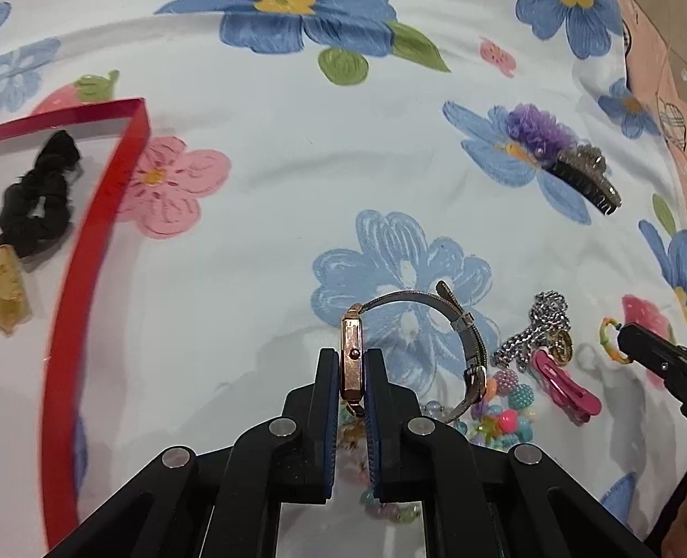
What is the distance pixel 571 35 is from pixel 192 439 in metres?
0.743

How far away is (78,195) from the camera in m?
0.163

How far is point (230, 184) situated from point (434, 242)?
0.412 feet

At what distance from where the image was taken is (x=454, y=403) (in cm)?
16.1

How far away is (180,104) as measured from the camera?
210 millimetres

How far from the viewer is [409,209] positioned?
212 mm

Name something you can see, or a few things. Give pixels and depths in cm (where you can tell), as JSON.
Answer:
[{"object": "pink hair clip", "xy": [563, 386], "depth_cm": 17.1}, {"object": "red-rimmed box", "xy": [66, 307], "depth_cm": 11.3}, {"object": "rose-gold wristwatch", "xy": [351, 352], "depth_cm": 11.9}, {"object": "black scrunchie", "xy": [38, 200]}]

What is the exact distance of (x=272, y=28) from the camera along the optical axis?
271 millimetres

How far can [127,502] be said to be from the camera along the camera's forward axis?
0.050 metres

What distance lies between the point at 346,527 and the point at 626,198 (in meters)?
0.528

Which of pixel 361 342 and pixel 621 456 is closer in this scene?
pixel 361 342

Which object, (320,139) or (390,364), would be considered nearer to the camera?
(390,364)

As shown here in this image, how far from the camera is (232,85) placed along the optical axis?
228 millimetres

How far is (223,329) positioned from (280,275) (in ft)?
0.129

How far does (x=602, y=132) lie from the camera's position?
0.411 metres

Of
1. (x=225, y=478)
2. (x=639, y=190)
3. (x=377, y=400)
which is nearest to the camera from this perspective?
(x=225, y=478)

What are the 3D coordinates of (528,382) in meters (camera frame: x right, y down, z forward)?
(0.106, 0.060, 0.175)

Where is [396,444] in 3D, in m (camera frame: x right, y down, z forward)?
(0.012, 0.039, 0.075)
